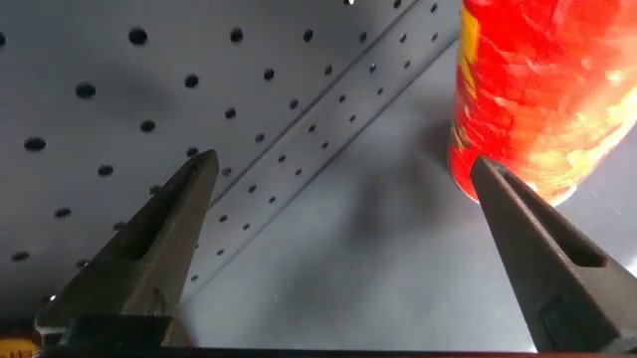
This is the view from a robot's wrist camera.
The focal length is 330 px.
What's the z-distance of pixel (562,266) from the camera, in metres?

0.078

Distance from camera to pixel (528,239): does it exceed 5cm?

Yes

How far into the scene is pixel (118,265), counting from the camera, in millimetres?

75

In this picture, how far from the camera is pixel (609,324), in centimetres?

6.6

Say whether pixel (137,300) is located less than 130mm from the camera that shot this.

Yes

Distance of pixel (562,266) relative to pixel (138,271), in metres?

0.099

